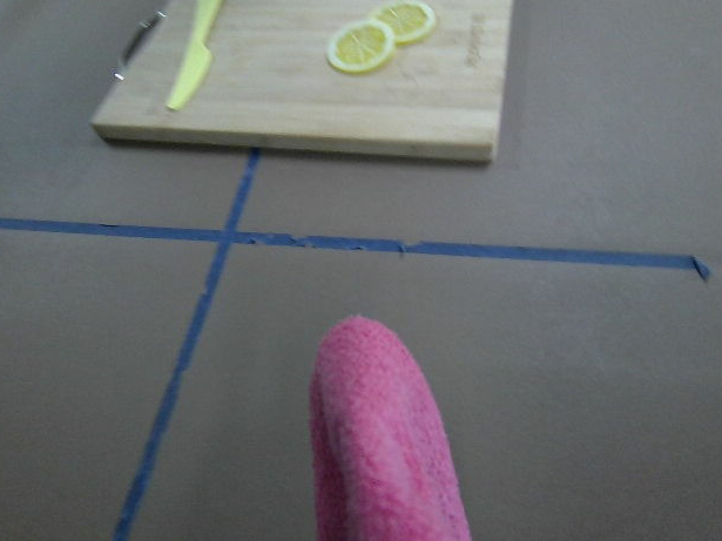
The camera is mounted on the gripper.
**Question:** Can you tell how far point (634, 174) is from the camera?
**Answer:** About 37.2 cm.

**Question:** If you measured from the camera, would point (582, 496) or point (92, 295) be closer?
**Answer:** Point (582, 496).

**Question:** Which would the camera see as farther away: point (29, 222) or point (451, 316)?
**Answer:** Point (29, 222).

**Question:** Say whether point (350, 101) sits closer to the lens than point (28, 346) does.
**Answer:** No.

